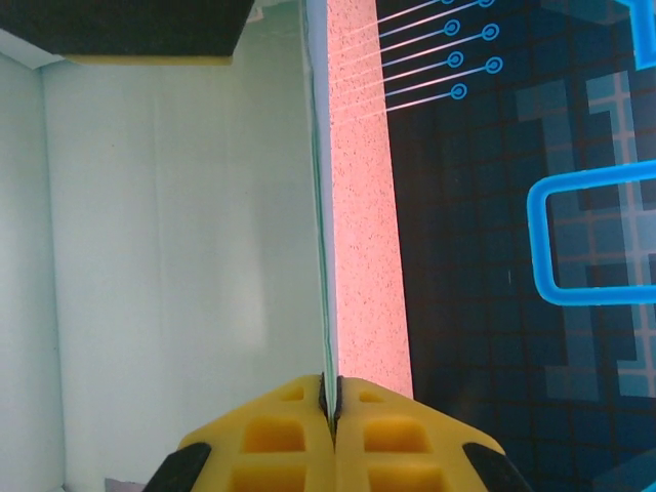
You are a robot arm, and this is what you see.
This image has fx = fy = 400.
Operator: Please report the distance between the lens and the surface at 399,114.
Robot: 47.6 cm
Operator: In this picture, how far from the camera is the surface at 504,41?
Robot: 42.3 cm
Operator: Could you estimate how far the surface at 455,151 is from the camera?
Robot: 44.8 cm
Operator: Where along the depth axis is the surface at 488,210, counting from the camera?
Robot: 43.3 cm
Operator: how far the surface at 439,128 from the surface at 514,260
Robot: 16.8 cm
